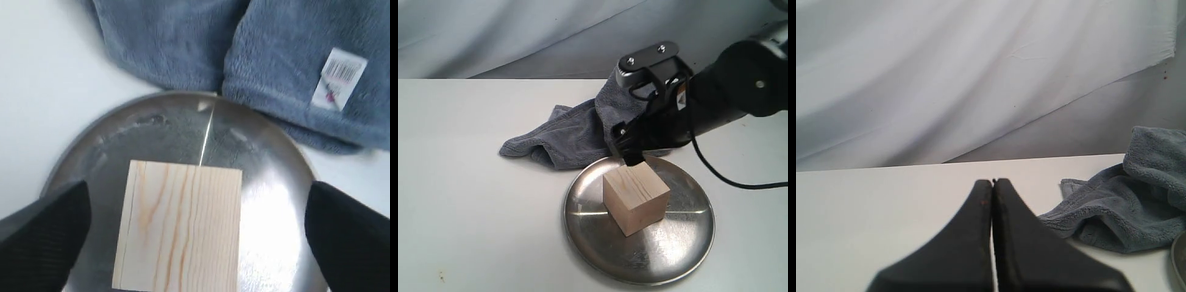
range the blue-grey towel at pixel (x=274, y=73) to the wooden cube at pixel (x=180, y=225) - 14.8 cm
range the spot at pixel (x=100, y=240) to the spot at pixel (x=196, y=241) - 11.4 cm
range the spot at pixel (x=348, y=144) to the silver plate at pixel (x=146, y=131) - 18.8 cm
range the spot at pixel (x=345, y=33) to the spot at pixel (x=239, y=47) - 9.0 cm
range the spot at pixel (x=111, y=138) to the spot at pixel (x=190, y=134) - 7.5 cm
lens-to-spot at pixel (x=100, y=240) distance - 26.5 cm
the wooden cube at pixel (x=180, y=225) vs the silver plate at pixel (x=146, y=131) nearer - the wooden cube
